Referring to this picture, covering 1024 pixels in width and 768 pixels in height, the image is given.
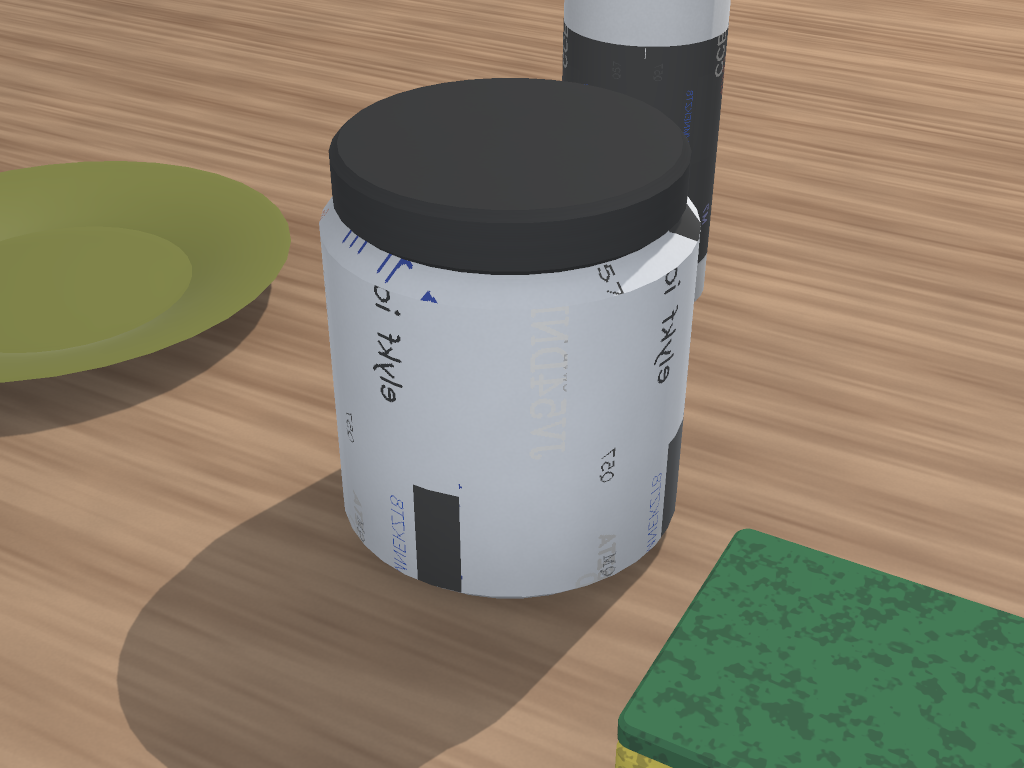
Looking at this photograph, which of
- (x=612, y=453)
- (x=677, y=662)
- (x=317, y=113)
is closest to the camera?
(x=677, y=662)

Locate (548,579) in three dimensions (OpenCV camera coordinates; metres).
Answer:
(0.009, 0.047, 0.305)

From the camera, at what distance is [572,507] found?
0.29m

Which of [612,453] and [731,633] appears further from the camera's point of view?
[612,453]

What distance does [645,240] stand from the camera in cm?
27.2

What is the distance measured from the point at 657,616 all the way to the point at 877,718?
3.32 inches

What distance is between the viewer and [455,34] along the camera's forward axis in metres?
0.69

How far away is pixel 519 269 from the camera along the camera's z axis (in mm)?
262

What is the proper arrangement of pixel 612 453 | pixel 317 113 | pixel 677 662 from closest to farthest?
pixel 677 662 → pixel 612 453 → pixel 317 113

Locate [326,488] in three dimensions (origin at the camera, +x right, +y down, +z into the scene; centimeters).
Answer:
(-5.1, 2.9, 35.2)

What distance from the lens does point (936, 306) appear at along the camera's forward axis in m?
0.44

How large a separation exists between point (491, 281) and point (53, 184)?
0.958 feet

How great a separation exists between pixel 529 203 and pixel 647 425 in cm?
6.5

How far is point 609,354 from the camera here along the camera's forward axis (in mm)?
276

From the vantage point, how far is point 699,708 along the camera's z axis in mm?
233

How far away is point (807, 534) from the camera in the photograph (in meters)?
0.34

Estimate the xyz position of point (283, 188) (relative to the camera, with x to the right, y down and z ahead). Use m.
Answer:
(-0.094, -0.080, 0.520)

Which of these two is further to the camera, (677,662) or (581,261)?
(581,261)

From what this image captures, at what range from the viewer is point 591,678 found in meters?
0.29

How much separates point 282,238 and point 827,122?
0.891 ft

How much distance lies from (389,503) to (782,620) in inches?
3.92

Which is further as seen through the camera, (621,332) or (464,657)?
(464,657)

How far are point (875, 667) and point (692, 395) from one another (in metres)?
0.16
